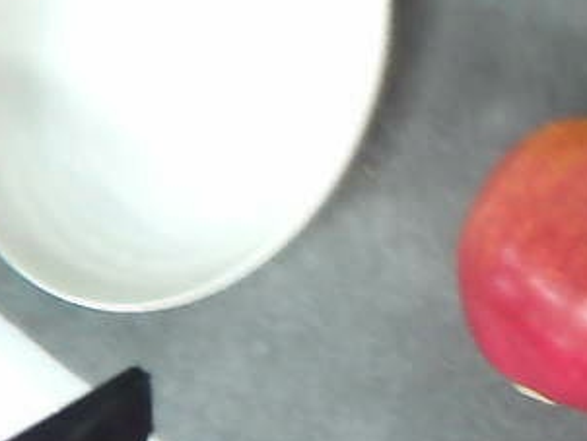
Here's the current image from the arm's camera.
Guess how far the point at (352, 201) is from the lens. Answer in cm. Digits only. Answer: 31.5
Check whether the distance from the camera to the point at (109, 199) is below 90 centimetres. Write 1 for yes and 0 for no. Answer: 1
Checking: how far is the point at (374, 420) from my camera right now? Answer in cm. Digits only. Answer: 30.5
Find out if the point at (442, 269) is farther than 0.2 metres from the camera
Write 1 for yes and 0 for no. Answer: 1
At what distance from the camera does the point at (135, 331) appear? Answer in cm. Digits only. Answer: 36.1
